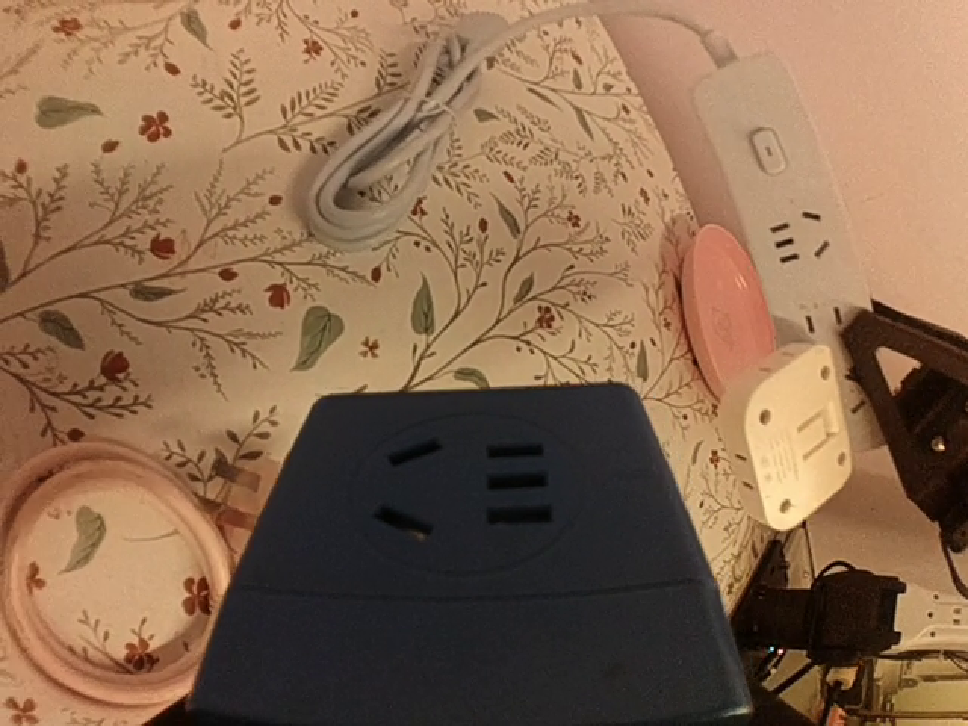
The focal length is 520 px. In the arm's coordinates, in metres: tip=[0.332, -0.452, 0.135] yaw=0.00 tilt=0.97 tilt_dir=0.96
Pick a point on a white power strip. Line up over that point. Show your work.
White power strip: pixel (791, 212)
Where the gripper would land: (279, 556)
Gap right in the image: about 0.120 m
Gap up in the image: about 0.125 m
Image right, in the arm's axes = (cos(yaw), sin(yaw)) = (cos(0.00), sin(0.00)) = (1.000, 0.000)
Image up, in the arm's axes = (-sin(yaw), cos(yaw)) = (0.000, 1.000)
Move = gap right * image right + gap up * image up = 0.120 * (1.000, 0.000) + 0.125 * (0.000, 1.000) = (0.120, 0.125) m
New position = tip + move = (0.332, -0.452) + (0.120, 0.125) = (0.452, -0.327) m
Distance to move = sqrt(0.120^2 + 0.125^2) = 0.173 m
Lined up before moving (within 0.02 m)? 0.173 >= 0.02, so no
